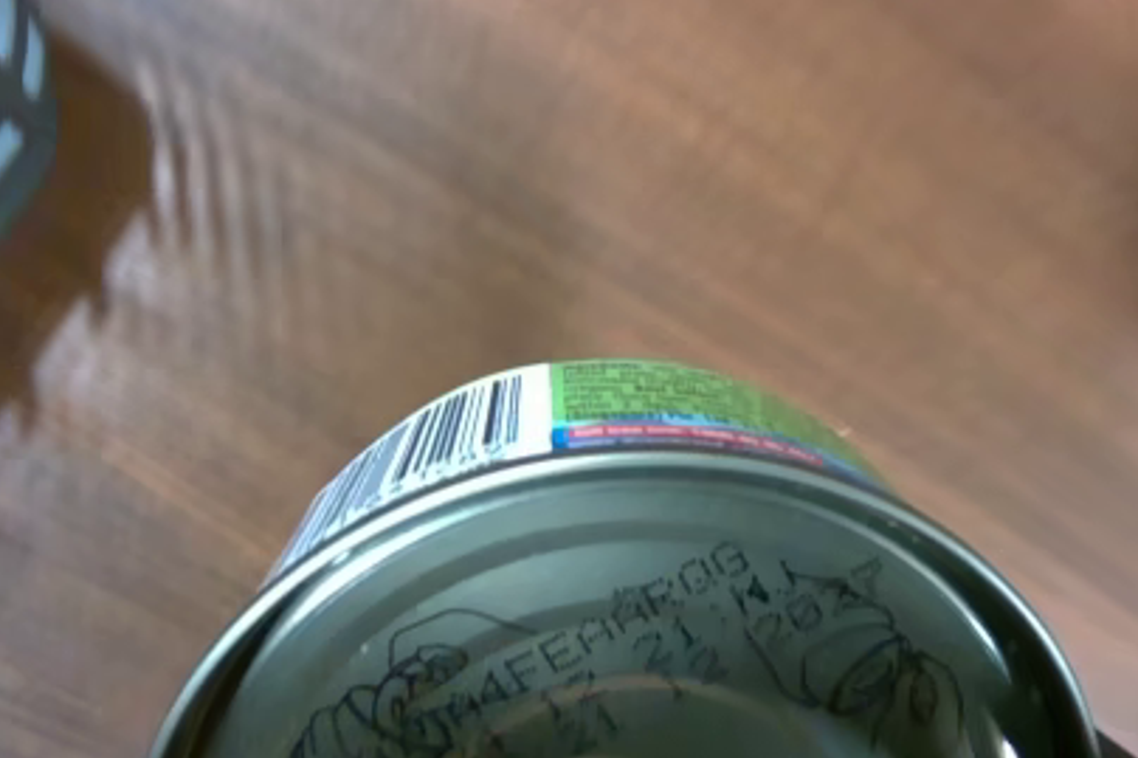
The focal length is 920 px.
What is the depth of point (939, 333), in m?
0.339
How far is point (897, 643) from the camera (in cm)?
7.5
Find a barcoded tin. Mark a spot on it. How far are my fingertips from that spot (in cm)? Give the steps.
Where the fingertips would meet: at (635, 751), depth ≈ 9.5 cm
Barcoded tin: at (621, 688), depth ≈ 7.4 cm
Ahead = object depth - fingertip depth = 7.4 - 9.5 = -2.1 cm
Right of the fingertips ≈ -0.1 cm
Down from the fingertips ≈ -1.3 cm
Total distance = √(ahead² + right² + down²) = √((-2.1)² + (-0.1)² + (-1.3)²) = 2.5 cm
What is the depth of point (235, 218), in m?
0.283
